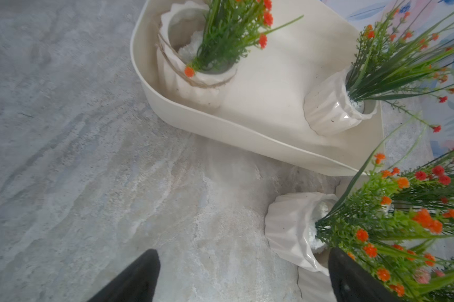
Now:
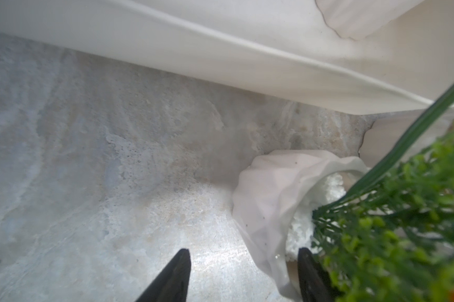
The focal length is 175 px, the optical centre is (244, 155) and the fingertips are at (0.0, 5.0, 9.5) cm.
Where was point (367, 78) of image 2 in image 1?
[333, 160]
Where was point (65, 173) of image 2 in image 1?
[180, 196]
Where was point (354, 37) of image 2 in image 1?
[325, 135]
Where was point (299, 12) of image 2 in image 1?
[297, 121]
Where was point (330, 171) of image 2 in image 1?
[323, 199]
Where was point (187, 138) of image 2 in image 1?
[242, 182]
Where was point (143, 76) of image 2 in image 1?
[223, 148]
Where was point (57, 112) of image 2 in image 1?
[182, 163]
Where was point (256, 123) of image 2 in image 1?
[277, 176]
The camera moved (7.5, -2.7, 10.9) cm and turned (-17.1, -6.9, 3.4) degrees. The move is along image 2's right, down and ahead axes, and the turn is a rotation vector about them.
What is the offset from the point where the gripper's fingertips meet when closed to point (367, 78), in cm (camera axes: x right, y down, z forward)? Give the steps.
Match in image 1: (333, 160)
Lens distortion: small, but non-square pixels can throw off triangulation
Depth ≈ 9.5 cm
Right of the camera ≈ 6.7 cm
Down from the camera ≈ -3.9 cm
Offset = (right, down, depth) - fingertips = (6.7, -3.9, 9.5) - (0.0, 5.0, 9.5) = (6.7, -8.9, 0.0) cm
Between the fingers? no
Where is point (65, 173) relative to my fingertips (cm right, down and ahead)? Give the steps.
Match in image 1: (180, 196)
Lens distortion: small
Without the rotation = (180, 196) rotated by (17.1, 6.9, -3.4) degrees = (205, 145)
Shift in x = 205 - 65 = 140 px
Pixels from centre = 205 - 244 = -39 px
Depth = (focal length · move right - pixels from centre · move ahead) / shift = (175 · 7.5 - (-39) · 10.9) / 140 = (1312.5 - (-425.1)) / 140 = 1737.6 / 140 = 12.4 cm
Right of the camera = (x - centre x) · depth / focal length = (65 - 244) · 12.4 / 175 = -12.7 cm
Down from the camera = (y - centre y) · depth / focal length = (173 - 155) · 12.4 / 175 = 1.3 cm
Offset = (right, down, depth) - fingertips = (-12.7, 1.3, 12.4) - (0.0, 5.0, 9.5) = (-12.7, -3.7, 2.9) cm
Between the fingers? no
